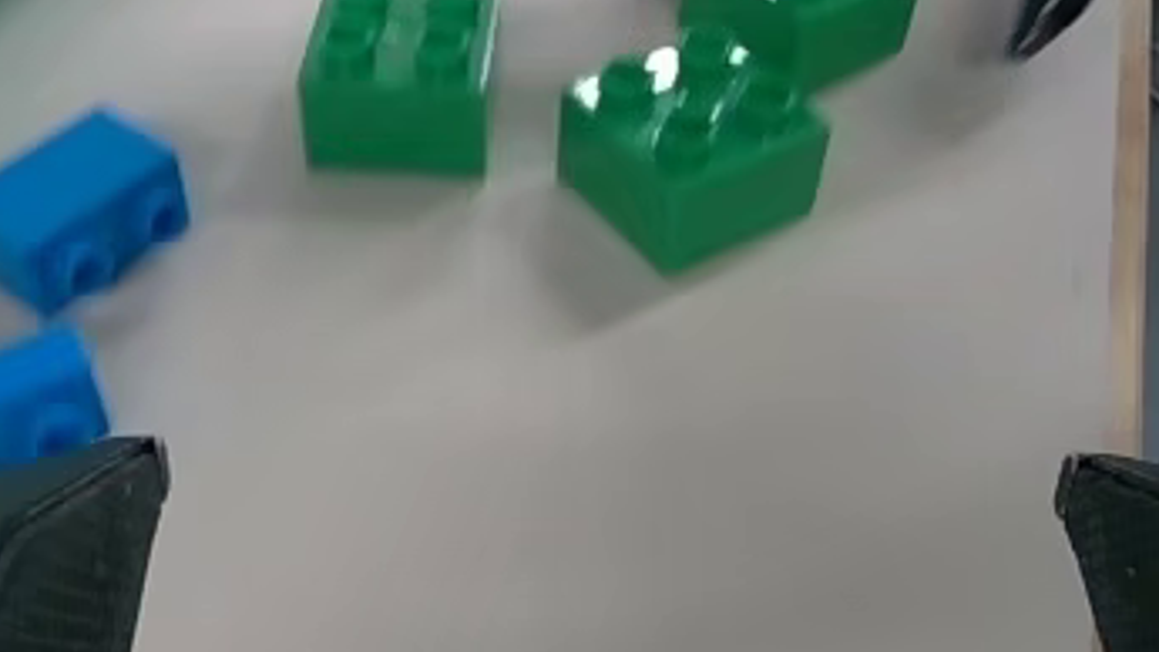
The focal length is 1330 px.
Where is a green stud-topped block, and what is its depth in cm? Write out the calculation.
Location: (690, 142)
Edge pixels: (584, 194), (801, 97)
Apparent size = sqrt((801 - 584)**2 + (194 - 97)**2) = 238 px
Actual size ~ 3.9 cm
Depth = focal length * actual size / apparent size = 1330 * 3.9 / 238 = 21.8 cm
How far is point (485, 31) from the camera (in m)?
0.23
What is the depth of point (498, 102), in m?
0.25
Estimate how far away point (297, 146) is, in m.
0.24
